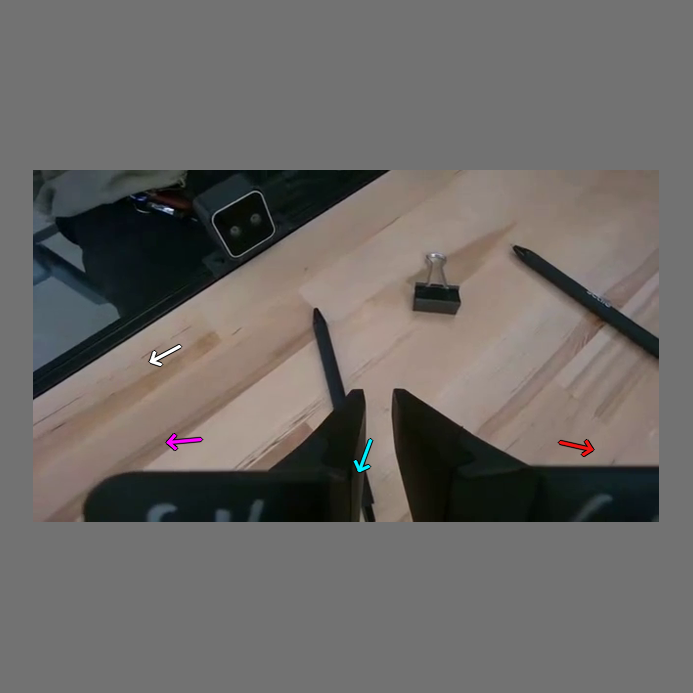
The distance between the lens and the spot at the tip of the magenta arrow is 21 centimeters.
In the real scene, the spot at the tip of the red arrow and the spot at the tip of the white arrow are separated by 30 centimeters, point to point.
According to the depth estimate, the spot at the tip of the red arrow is 19 centimeters from the camera.
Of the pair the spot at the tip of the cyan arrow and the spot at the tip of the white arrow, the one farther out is the spot at the tip of the white arrow.
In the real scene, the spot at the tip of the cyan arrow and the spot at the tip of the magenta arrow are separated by 18 centimeters, point to point.
